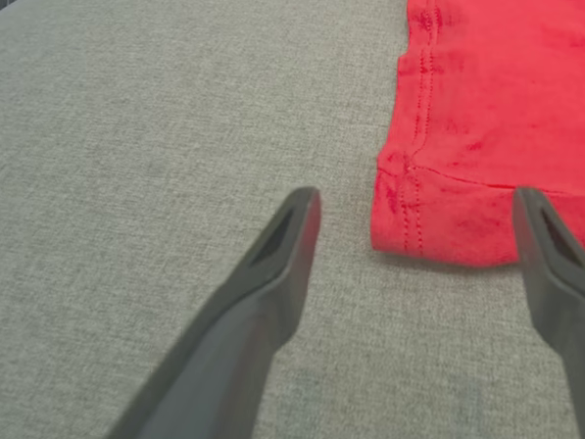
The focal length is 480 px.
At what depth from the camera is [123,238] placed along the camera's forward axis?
0.194 m

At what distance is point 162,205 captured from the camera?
0.656 ft

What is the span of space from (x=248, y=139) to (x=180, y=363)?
0.502 feet

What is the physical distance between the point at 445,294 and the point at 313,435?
60 mm

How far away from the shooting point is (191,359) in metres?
0.074

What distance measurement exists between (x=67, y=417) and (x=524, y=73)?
0.219 meters

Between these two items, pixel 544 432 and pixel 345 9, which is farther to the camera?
pixel 345 9

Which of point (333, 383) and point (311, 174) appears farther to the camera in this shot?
point (311, 174)

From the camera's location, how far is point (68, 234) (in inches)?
7.84

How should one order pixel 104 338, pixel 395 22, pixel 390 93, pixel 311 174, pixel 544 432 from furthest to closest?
pixel 395 22, pixel 390 93, pixel 311 174, pixel 104 338, pixel 544 432

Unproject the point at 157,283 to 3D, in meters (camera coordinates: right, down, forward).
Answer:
(-0.045, 0.022, 0.181)

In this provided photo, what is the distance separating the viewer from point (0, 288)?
7.47 inches

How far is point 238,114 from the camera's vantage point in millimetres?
227

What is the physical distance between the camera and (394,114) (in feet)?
0.687

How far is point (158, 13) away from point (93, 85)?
0.076 m

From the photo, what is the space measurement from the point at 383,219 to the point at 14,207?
0.479ft

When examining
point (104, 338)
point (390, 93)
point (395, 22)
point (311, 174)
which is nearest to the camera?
point (104, 338)

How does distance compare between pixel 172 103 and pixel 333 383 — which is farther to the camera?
pixel 172 103

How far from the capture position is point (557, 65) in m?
0.208

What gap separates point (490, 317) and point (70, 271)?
0.147m

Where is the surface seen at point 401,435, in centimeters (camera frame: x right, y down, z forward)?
(3.2, 6.3, 14.1)

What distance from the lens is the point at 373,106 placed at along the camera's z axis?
219 millimetres

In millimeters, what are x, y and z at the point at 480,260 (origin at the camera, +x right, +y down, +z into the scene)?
(62, 14, 153)
